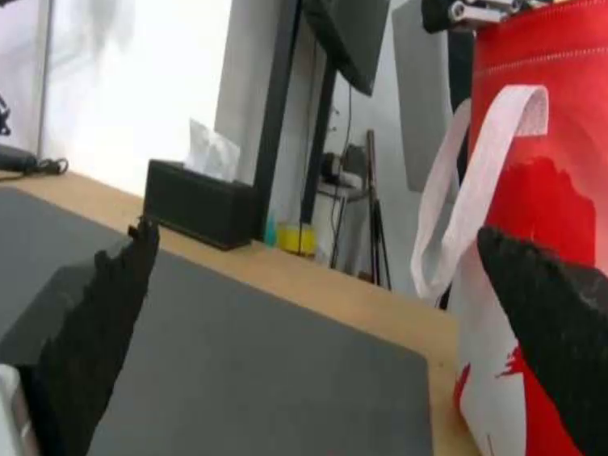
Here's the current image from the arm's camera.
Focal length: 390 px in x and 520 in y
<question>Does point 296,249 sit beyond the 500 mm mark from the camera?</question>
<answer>Yes.</answer>
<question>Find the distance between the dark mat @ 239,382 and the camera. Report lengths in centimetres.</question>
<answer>Roughly 39.0 cm.</answer>
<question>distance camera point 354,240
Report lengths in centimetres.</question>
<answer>I'd estimate 319.9 cm.</answer>
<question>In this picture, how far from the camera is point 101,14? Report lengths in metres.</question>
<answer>Somewhere near 0.997 m.</answer>
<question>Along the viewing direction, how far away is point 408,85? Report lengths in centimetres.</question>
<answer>191.1 cm, roughly.</answer>
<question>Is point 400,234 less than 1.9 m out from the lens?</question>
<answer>No.</answer>
